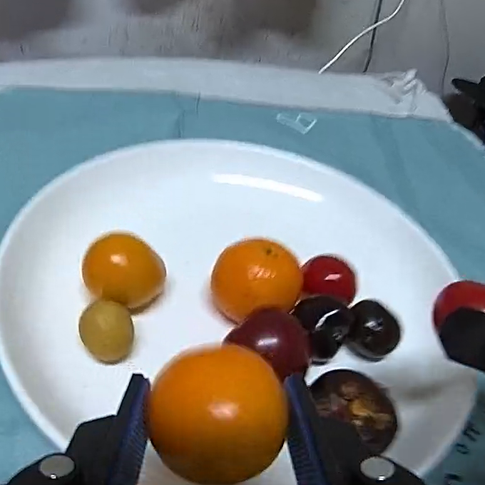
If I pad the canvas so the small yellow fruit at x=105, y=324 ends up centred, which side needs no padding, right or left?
right
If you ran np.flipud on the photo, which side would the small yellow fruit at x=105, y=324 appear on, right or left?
left
